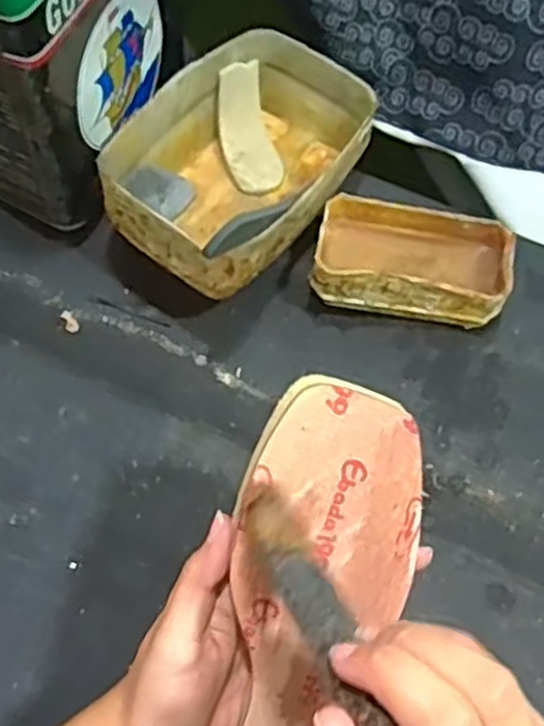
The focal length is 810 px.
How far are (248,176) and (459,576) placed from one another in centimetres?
31.0

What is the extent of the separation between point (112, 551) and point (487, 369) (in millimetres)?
275

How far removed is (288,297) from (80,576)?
24.1cm

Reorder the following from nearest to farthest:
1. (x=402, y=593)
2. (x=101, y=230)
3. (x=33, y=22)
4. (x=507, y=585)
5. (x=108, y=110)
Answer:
(x=402, y=593) → (x=33, y=22) → (x=507, y=585) → (x=108, y=110) → (x=101, y=230)

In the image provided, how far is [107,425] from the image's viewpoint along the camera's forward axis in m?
0.50

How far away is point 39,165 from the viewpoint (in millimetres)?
520

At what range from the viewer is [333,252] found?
56.5cm

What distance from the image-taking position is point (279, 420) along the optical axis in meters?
0.30

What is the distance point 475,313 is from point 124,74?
0.28 m

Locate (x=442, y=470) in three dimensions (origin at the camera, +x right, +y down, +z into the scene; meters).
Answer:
(0.114, 0.072, 0.542)

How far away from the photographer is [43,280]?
1.975ft

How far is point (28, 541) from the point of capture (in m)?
0.47

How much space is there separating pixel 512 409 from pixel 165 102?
310 millimetres

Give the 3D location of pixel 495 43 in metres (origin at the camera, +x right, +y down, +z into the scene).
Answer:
(0.166, -0.237, 0.629)

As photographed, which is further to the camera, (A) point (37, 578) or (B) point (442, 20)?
(B) point (442, 20)

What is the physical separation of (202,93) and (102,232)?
121 millimetres

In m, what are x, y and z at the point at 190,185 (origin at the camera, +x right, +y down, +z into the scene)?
(-0.059, -0.126, 0.585)

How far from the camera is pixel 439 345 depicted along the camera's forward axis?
0.55 meters

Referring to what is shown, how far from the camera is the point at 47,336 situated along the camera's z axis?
1.825 feet

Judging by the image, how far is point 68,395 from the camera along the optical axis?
1.682 feet

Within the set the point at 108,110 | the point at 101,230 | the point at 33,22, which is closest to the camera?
the point at 33,22

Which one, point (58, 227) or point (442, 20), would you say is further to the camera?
point (442, 20)
